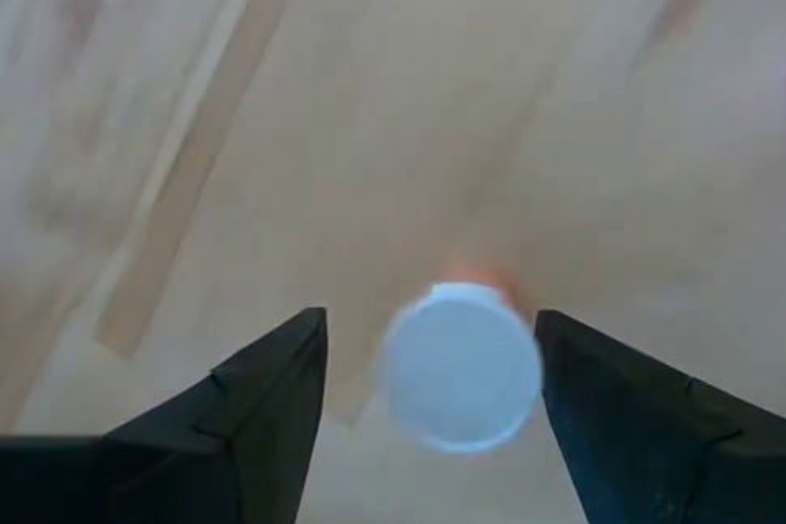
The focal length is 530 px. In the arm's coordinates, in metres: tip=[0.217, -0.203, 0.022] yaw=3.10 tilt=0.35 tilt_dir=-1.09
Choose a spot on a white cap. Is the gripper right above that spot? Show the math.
White cap: at (462, 370)
Going straight down, the gripper lands at: (441, 335)
Offset right in the image: about 0.006 m
Offset up in the image: about -0.002 m
Image right, in the arm's axes = (cos(yaw), sin(yaw)) = (cos(3.10), sin(3.10)) = (-0.999, 0.042)
Image up, in the arm's axes = (-sin(yaw), cos(yaw)) = (-0.042, -0.999)
Move = offset right * image right + offset up * image up = 0.006 * (-0.999, 0.042) + (-0.002) * (-0.042, -0.999) = (-0.006, 0.002) m
New position = tip + move = (0.217, -0.203) + (-0.006, 0.002) = (0.211, -0.201) m
Distance to move = sqrt((-0.006)^2 + 0.002^2) = 0.006 m
Lined up (within 0.02 m)? 0.006 < 0.02, so yes
